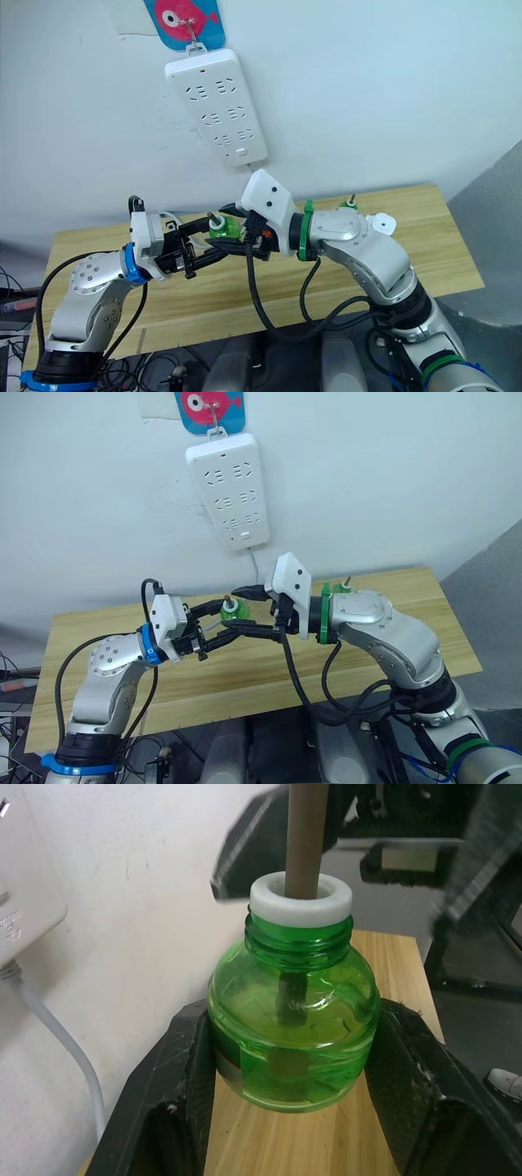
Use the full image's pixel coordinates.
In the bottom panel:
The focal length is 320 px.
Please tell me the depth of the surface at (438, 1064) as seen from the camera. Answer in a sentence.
I'd say 62 millimeters.

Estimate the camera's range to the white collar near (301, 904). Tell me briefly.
Roughly 61 millimeters.

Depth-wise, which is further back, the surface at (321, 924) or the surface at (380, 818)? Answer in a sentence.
The surface at (380, 818) is further.

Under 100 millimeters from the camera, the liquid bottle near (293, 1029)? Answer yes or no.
yes

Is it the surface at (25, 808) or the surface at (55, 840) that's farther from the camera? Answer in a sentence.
The surface at (55, 840) is the more distant one.

